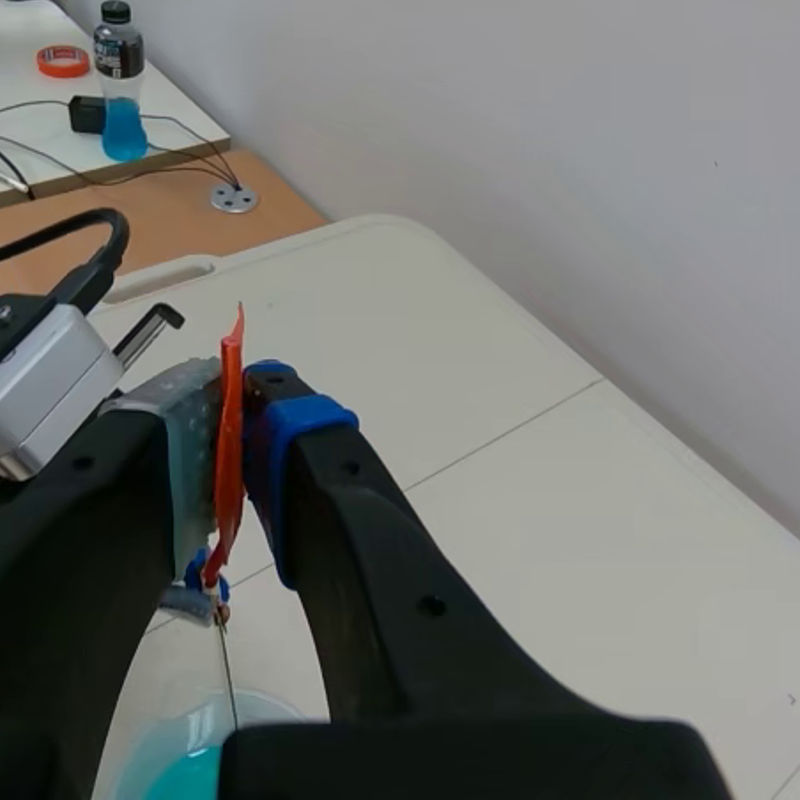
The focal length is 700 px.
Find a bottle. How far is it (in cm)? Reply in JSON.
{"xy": [119, 43], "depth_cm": 94.8}
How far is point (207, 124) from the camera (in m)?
1.180
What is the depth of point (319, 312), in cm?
59.0
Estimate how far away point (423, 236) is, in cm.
68.0
